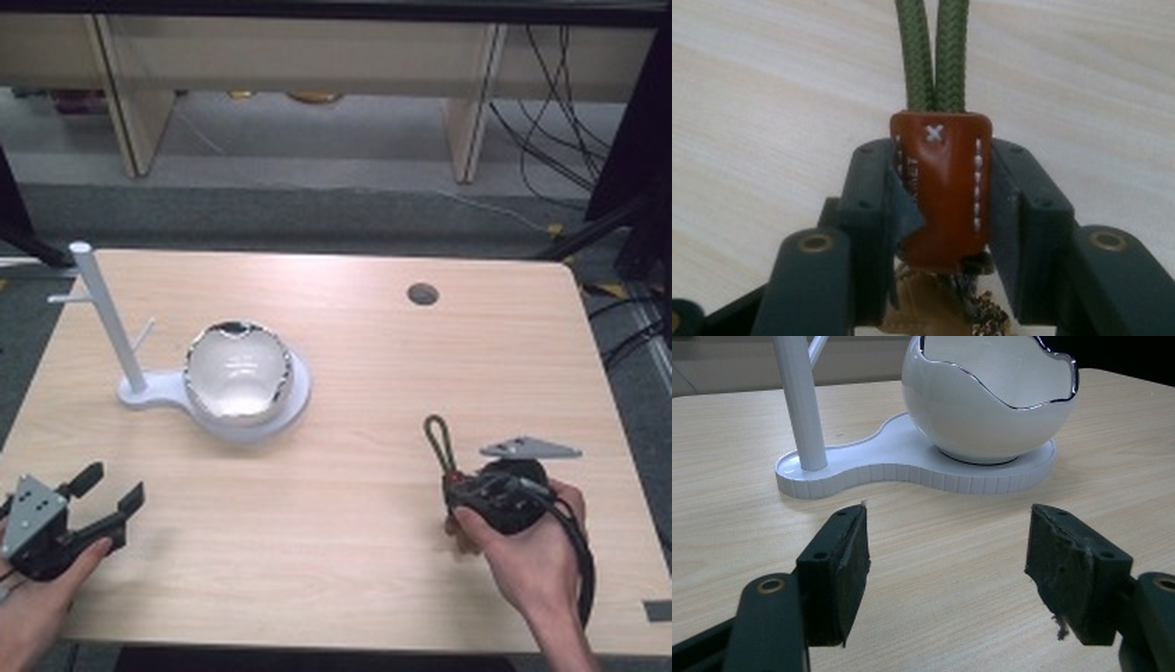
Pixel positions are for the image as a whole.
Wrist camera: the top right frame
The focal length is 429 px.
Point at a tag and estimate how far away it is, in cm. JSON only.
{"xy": [940, 185], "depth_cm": 9.0}
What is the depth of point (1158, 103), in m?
0.170
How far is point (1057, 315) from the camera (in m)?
0.074
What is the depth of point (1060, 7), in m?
0.195
